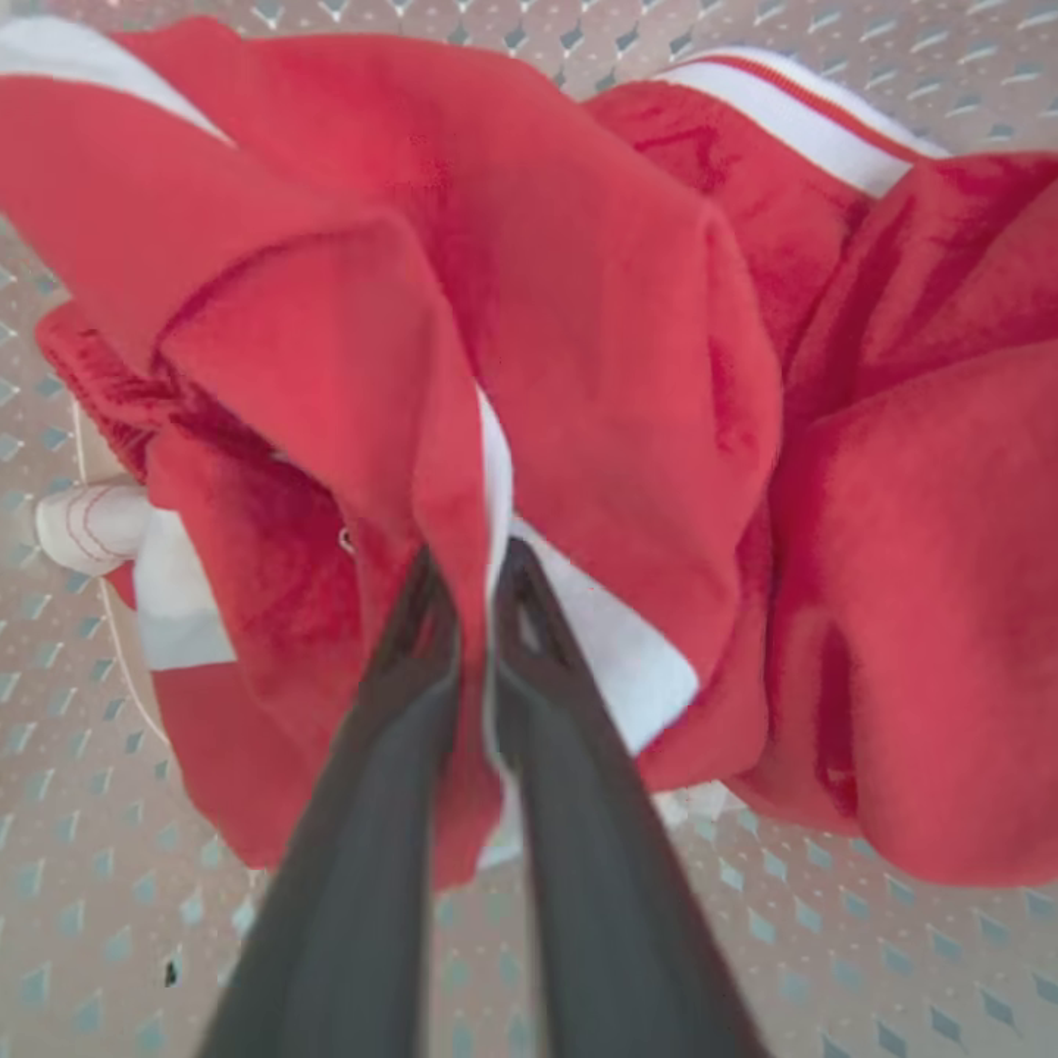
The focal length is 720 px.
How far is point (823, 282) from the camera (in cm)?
13.8
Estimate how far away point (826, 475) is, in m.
0.112
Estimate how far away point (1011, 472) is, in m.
0.098
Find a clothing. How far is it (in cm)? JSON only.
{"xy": [947, 435], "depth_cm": 10.2}
